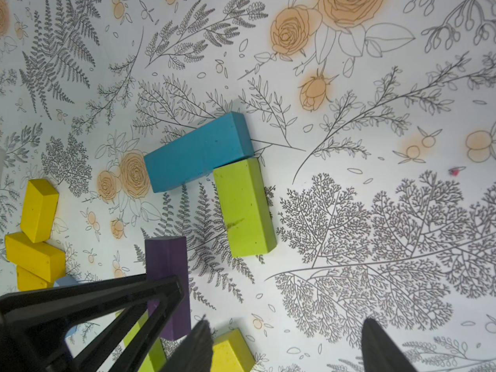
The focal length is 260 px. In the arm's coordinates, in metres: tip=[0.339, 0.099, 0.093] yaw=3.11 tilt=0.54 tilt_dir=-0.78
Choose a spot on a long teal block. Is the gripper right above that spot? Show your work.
Long teal block: pixel (217, 144)
Spot straight below the gripper: (336, 254)
Offset right in the picture ≈ -0.080 m
Offset up in the picture ≈ 0.066 m
Picture right, in the arm's axes = (cos(yaw), sin(yaw)) = (cos(3.11), sin(3.11)) = (-1.000, 0.032)
Picture up, in the arm's axes = (-sin(yaw), cos(yaw)) = (-0.032, -1.000)
Move = offset right × picture right + offset up × picture up = -0.080 × (-1.000, 0.032) + 0.066 × (-0.032, -1.000) = (0.078, -0.069) m
Goal = tip + move = (0.339, 0.099) + (0.078, -0.069) = (0.417, 0.030) m
Length of the move = √(0.078² + (-0.069)²) = 0.104 m
Lined up (within 0.02 m)? 0.104 ≥ 0.02, so no
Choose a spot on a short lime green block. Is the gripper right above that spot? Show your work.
Short lime green block: pixel (238, 178)
Spot straight below the gripper: (336, 254)
Offset right in the picture ≈ -0.063 m
Offset up in the picture ≈ 0.044 m
Picture right, in the arm's axes = (cos(yaw), sin(yaw)) = (cos(3.11), sin(3.11)) = (-1.000, 0.032)
Picture up, in the arm's axes = (-sin(yaw), cos(yaw)) = (-0.032, -1.000)
Move = offset right × picture right + offset up × picture up = -0.063 × (-1.000, 0.032) + 0.044 × (-0.032, -1.000) = (0.062, -0.046) m
Goal = tip + move = (0.339, 0.099) + (0.062, -0.046) = (0.401, 0.053) m
Length of the move = √(0.062² + (-0.046)²) = 0.077 m
Lined up (within 0.02 m)? 0.077 ≥ 0.02, so no
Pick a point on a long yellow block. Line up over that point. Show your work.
Long yellow block: pixel (39, 257)
Spot straight below the gripper: (336, 254)
Offset right in the picture ≈ -0.324 m
Offset up in the picture ≈ -0.048 m
Picture right, in the arm's axes = (cos(yaw), sin(yaw)) = (cos(3.11), sin(3.11)) = (-1.000, 0.032)
Picture up, in the arm's axes = (-sin(yaw), cos(yaw)) = (-0.032, -1.000)
Move = offset right × picture right + offset up × picture up = -0.324 × (-1.000, 0.032) + (-0.048) × (-0.032, -1.000) = (0.326, 0.038) m
Goal = tip + move = (0.339, 0.099) + (0.326, 0.038) = (0.665, 0.137) m
Length of the move = √(0.326² + 0.038²) = 0.328 m
Lined up to begin with (within 0.02 m)? 0.328 ≥ 0.02, so no
